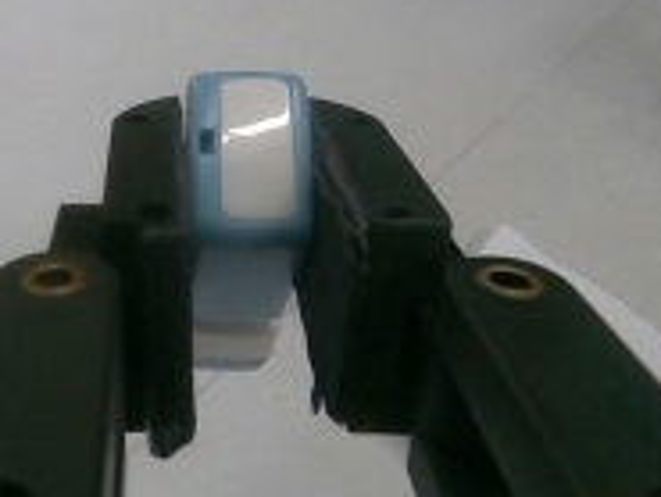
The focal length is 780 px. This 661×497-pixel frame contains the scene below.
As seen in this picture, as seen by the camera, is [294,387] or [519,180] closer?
[294,387]

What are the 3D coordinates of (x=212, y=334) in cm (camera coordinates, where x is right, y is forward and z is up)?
(-1.9, 12.1, -1.3)

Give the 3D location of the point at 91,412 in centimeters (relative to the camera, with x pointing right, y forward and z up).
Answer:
(-1.9, 5.9, -1.3)

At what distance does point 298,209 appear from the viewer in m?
0.10

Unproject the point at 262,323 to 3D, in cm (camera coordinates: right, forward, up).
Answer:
(-1.1, 12.0, -1.2)

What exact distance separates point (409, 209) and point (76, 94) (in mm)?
246

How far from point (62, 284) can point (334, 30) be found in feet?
1.07

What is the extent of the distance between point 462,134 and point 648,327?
0.11m

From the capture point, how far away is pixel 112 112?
300 millimetres

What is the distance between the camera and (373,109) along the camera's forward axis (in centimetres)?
35.3

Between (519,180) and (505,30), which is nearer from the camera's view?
(519,180)

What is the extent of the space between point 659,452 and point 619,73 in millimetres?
404

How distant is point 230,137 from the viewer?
0.10 m

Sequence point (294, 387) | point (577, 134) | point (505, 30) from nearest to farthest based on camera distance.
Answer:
point (294, 387), point (577, 134), point (505, 30)

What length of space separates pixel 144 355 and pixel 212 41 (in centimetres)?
28.7

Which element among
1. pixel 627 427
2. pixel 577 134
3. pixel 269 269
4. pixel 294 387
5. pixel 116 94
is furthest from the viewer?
pixel 577 134

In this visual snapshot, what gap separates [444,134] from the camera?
14.04 inches

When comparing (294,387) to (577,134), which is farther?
(577,134)

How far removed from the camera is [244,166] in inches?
4.04

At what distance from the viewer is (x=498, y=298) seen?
0.08 meters

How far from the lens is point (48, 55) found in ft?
1.02

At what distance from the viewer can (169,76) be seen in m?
0.32
